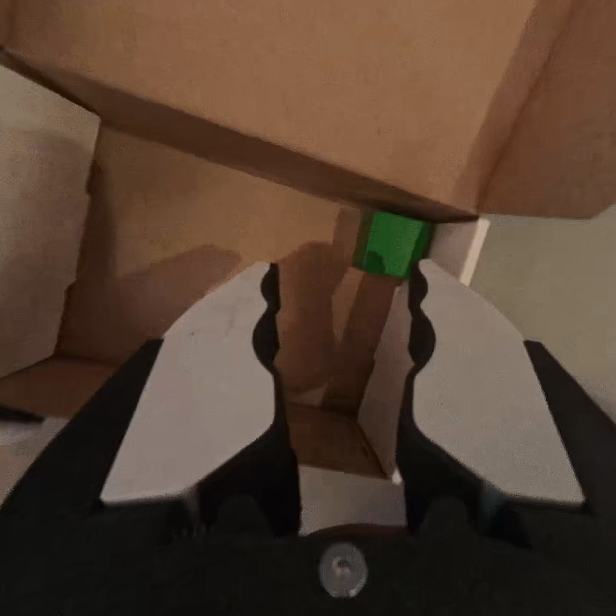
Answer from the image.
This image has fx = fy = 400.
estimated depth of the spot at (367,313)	0.192 m
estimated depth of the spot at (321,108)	0.119 m
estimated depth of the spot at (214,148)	0.152 m
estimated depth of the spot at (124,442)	0.073 m
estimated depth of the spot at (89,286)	0.179 m
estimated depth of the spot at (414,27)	0.107 m
